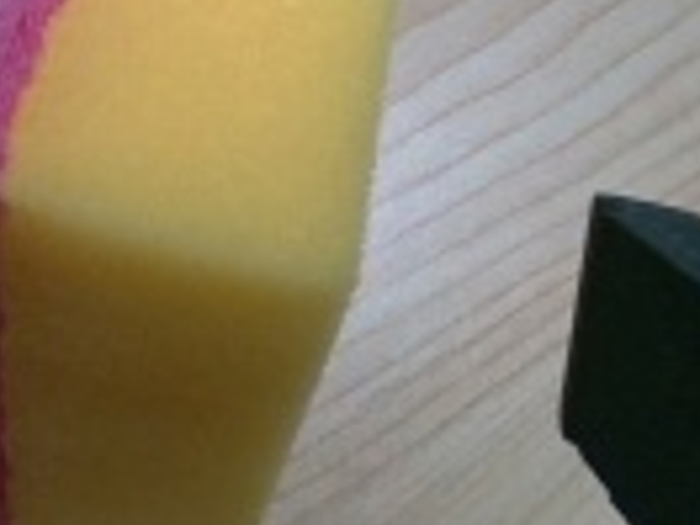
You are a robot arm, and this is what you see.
Question: Estimate how far the sponge at column 193, row 177 lies from the point at column 389, row 267 in the physical scene. (in mm) Number only.
Answer: 135

Question: What depth does the camera see the point at column 389, row 267 at, in mm? Number only.
Answer: 208

Question: Is the gap between the camera and the sponge at column 193, row 177 smaller than 100 mm? Write 1 for yes and 0 for no.
Answer: 1

Question: Could you estimate how far the point at column 251, row 432 is from the camera, in mm? Number only.
Answer: 90

Question: Work out how far the point at column 596, row 34 is from the camera's viewpoint. (in mm) Number only.
Answer: 250

Question: Work out how far the point at column 559, row 135 is from the camera's viewpoint. (in mm) Number only.
Answer: 233

Question: Of the two, the point at column 384, row 342 and the point at column 103, row 278, which is closest to the camera?
Answer: point at column 103, row 278

